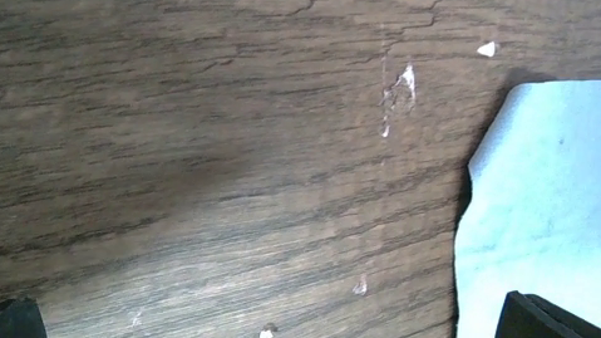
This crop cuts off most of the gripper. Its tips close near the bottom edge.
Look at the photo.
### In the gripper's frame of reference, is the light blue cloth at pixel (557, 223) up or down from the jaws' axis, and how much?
down 0.038 m

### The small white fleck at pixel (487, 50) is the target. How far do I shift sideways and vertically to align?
right 0.073 m / up 0.031 m

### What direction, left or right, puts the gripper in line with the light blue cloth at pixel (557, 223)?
right

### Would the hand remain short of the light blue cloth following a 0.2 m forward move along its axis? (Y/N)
N

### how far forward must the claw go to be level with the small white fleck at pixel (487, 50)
~0.091 m

